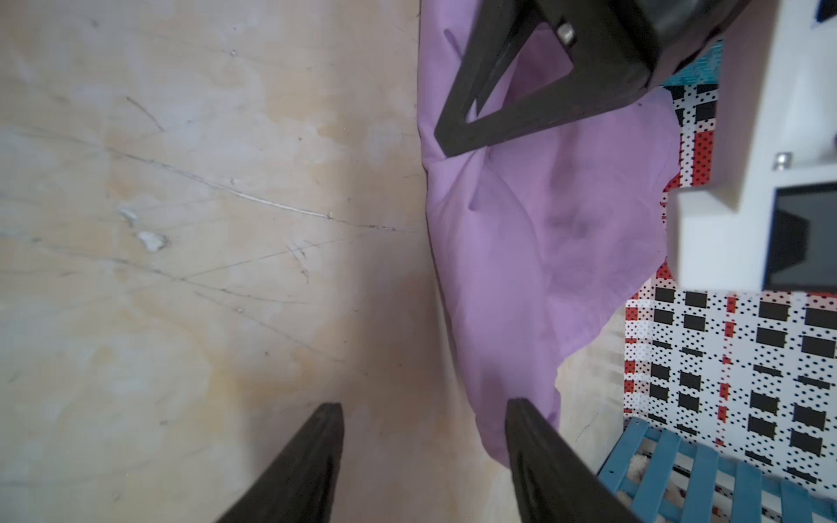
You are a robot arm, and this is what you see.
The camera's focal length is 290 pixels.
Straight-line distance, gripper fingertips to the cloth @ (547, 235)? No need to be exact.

approx. 0.18 m

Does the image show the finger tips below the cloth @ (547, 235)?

yes

